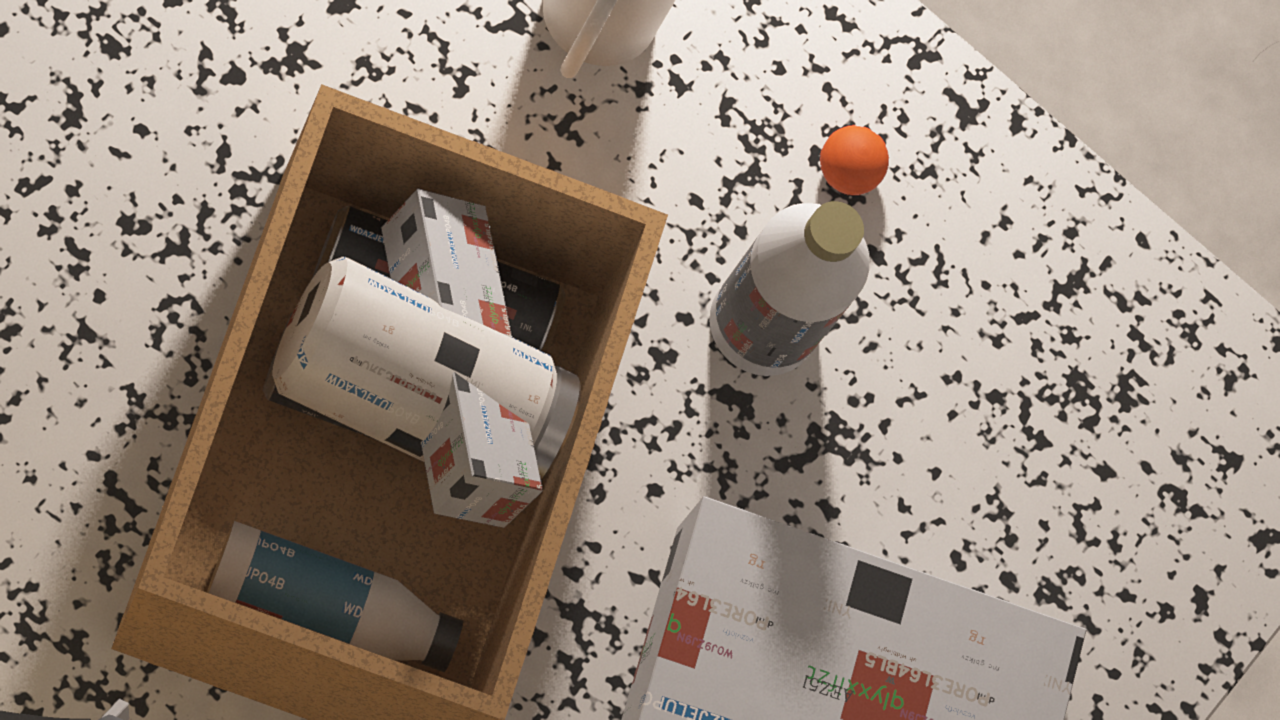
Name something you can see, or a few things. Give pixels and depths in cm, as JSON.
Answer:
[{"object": "mug", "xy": [603, 29], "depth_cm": 248.9}, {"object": "bottle", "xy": [331, 598], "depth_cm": 234.5}]

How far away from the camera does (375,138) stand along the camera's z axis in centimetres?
238.0

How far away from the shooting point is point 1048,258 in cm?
256.1

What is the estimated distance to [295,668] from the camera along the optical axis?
2.29 meters

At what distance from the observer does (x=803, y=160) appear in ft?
8.35

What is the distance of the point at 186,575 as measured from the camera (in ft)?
7.80

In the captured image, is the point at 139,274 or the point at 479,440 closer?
the point at 479,440

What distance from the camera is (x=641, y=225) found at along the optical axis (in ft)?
7.81

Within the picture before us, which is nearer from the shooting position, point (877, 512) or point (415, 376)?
point (415, 376)

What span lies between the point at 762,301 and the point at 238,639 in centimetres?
35.3

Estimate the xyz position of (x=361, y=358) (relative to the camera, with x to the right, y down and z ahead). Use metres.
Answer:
(-0.145, -0.001, 2.289)

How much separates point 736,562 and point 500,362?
0.595 feet

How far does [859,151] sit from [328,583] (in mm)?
411

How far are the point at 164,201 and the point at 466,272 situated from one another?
20.1cm

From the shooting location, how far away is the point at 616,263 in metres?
2.44

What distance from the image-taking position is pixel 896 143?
256.3 cm

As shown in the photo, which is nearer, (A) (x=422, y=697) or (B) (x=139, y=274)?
(A) (x=422, y=697)

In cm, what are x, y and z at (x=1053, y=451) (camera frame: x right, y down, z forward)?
(23.7, 5.2, 252.2)
